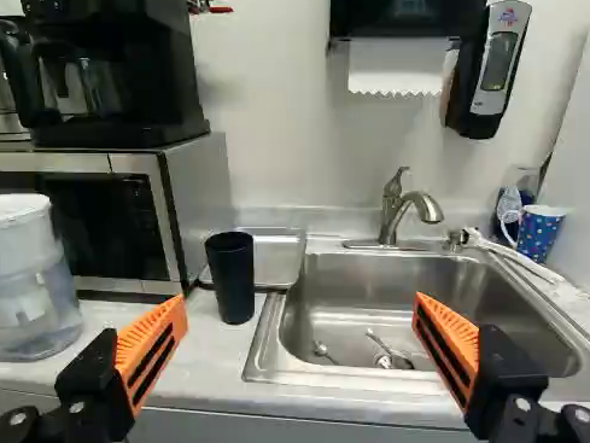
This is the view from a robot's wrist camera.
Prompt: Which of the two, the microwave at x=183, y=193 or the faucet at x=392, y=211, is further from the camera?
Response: The more distant is the faucet.

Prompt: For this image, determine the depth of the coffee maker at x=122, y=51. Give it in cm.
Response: Its depth is about 58.3 centimeters.

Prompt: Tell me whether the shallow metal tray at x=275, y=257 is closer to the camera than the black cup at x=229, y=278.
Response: nope

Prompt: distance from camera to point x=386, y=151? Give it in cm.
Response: Depth: 86.9 centimeters.

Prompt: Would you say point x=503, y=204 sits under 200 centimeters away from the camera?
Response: yep

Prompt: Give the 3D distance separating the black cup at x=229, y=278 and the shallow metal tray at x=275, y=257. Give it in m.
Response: It comes to 0.268 meters.

